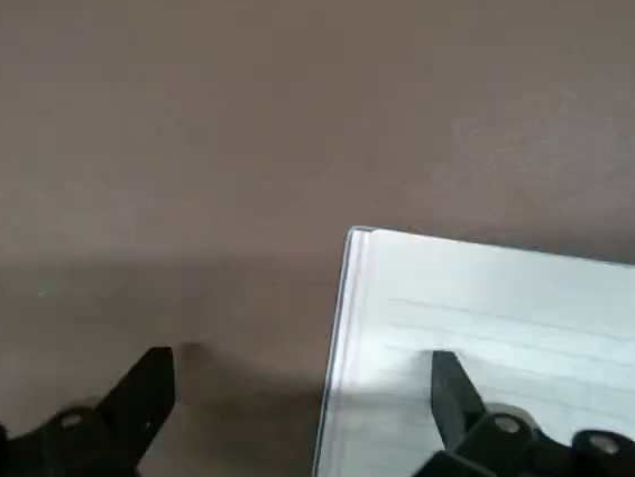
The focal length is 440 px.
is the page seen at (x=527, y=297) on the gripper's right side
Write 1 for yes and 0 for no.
1
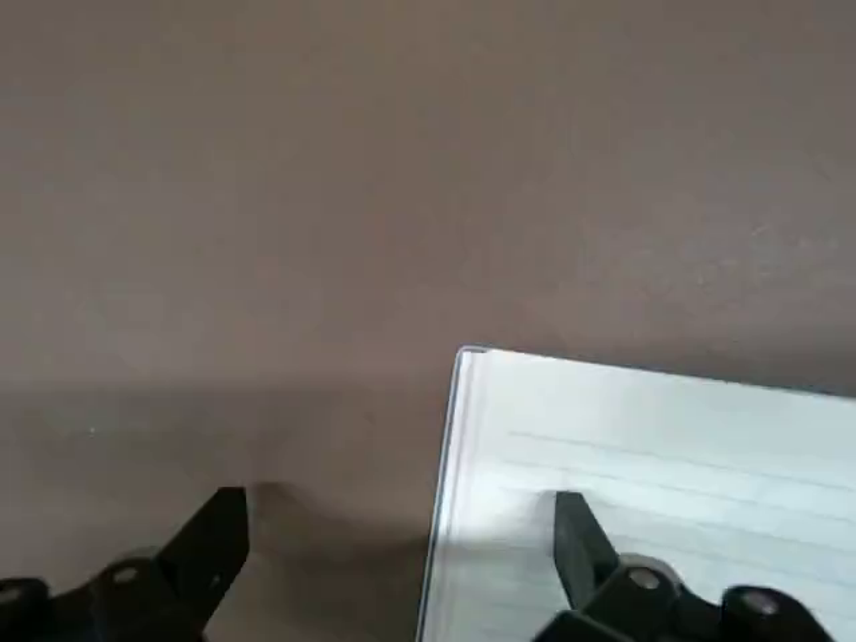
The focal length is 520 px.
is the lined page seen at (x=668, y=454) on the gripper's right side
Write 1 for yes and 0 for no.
1
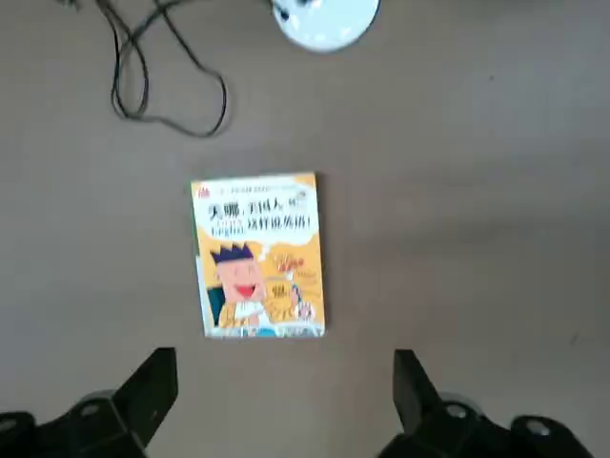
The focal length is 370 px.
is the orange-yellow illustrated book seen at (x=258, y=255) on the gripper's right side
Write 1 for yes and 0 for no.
0
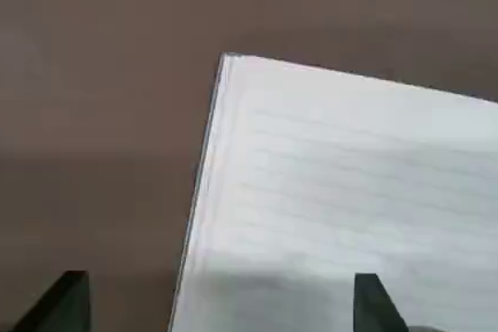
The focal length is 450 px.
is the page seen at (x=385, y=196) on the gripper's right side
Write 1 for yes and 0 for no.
1
